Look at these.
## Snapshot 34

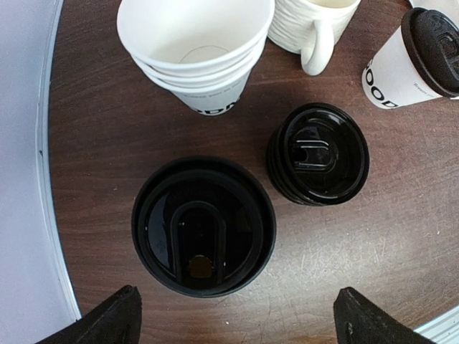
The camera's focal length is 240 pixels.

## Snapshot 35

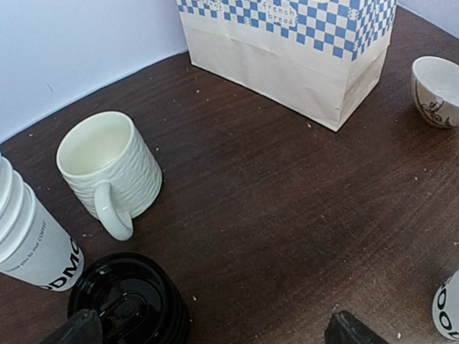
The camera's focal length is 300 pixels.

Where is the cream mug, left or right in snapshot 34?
right
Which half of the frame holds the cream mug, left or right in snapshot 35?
left
